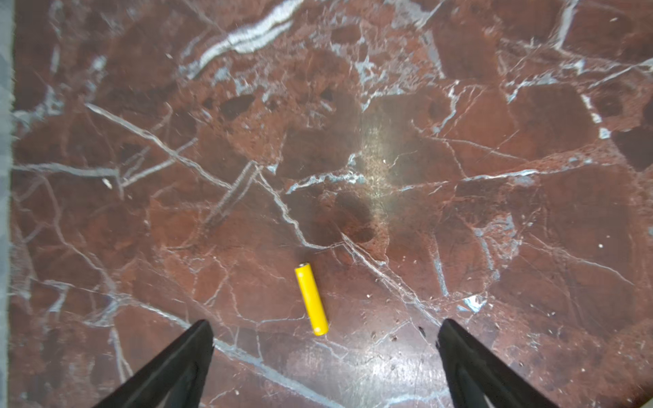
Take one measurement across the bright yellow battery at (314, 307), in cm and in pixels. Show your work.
Actual size: about 4.7 cm
Edge pixels: (301, 264), (322, 334)
Size in the image = sqrt((322 - 301)^2 + (334 - 264)^2) = 73 px
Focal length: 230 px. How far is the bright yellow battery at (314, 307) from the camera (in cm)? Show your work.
Depth = focal length * actual size / size in the image = 230 * 4.7 / 73 = 14.8 cm
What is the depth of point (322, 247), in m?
0.158
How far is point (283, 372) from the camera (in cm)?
16.1
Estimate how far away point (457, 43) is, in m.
0.146
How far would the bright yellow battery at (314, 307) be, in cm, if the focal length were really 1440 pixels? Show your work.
Depth = focal length * actual size / size in the image = 1440 * 4.7 / 73 = 92.7 cm
